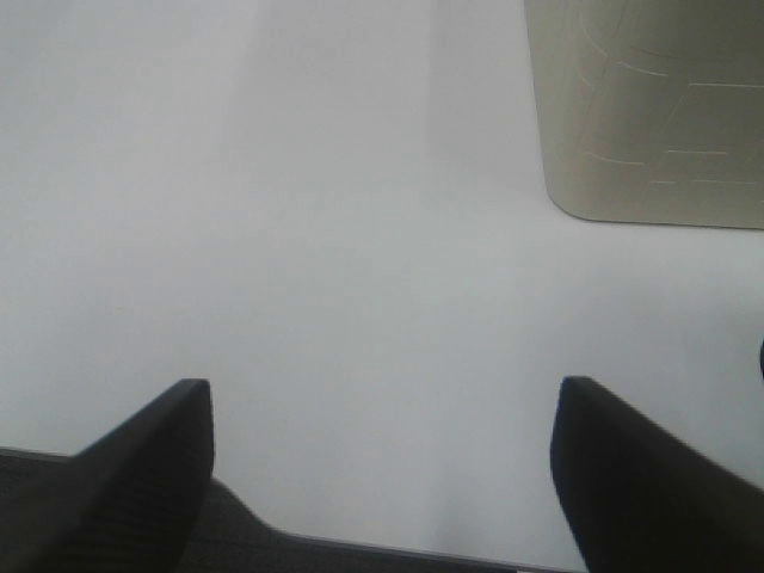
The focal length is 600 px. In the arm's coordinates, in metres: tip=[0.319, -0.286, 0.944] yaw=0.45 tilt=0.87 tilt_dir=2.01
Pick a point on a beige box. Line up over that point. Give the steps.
Beige box: pixel (652, 106)
Going straight down, the gripper lands at: (362, 532)
Gap right in the picture ≈ 0.156 m
Gap up in the picture ≈ 0.208 m
Picture right, in the arm's axes = (cos(yaw), sin(yaw)) = (cos(0.45), sin(0.45)) = (0.900, 0.435)
Picture up, in the arm's axes = (-sin(yaw), cos(yaw)) = (-0.435, 0.900)
Move = gap right × picture right + gap up × picture up = 0.156 × (0.900, 0.435) + 0.208 × (-0.435, 0.900) = (0.050, 0.255) m
Target = tip + move = (0.319, -0.286) + (0.050, 0.255) = (0.369, -0.031) m
Length of the move = √(0.050² + 0.255²) = 0.260 m
Lined up already (within 0.02 m)? 0.260 ≥ 0.02, so no
